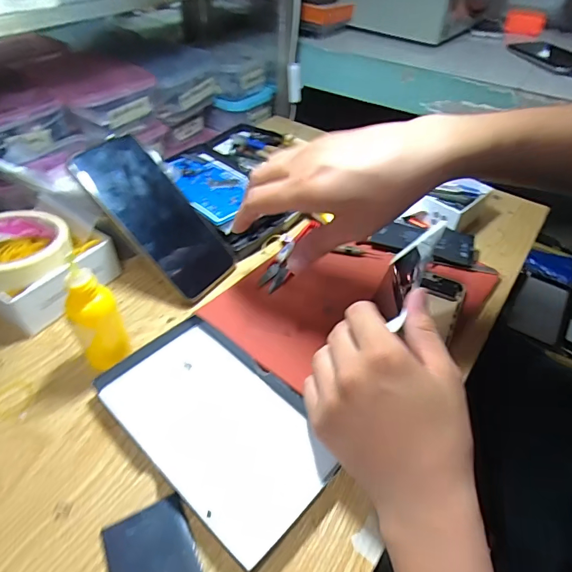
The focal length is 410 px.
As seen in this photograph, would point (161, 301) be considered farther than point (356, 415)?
Yes

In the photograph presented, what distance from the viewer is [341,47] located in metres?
0.790

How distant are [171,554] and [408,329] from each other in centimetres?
20.2

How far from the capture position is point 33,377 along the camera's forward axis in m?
0.330

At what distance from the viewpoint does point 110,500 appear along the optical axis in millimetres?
269

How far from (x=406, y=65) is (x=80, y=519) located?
0.736 metres

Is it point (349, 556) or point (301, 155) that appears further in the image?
point (301, 155)

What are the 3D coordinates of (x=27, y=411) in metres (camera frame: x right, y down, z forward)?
(-0.194, 0.094, 0.310)

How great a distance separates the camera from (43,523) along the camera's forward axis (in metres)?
0.258

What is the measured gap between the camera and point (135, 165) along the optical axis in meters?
0.397

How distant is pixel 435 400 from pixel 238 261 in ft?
0.850

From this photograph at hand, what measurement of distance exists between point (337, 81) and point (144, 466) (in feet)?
2.215

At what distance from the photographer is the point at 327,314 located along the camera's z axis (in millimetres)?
380

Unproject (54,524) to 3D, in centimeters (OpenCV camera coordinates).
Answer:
(-14.5, 14.9, 25.8)

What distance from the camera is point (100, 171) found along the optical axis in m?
0.371

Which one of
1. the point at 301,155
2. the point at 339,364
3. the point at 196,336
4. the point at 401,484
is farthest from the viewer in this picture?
the point at 196,336

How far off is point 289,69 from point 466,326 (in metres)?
0.512

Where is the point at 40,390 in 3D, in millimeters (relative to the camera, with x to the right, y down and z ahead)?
(-193, 82, 323)

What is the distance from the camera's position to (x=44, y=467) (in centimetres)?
28.3

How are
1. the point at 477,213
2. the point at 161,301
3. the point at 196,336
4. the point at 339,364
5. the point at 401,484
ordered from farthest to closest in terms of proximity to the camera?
the point at 477,213 > the point at 161,301 > the point at 196,336 > the point at 339,364 > the point at 401,484

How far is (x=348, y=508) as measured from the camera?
26.8 cm

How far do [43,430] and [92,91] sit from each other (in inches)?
17.95
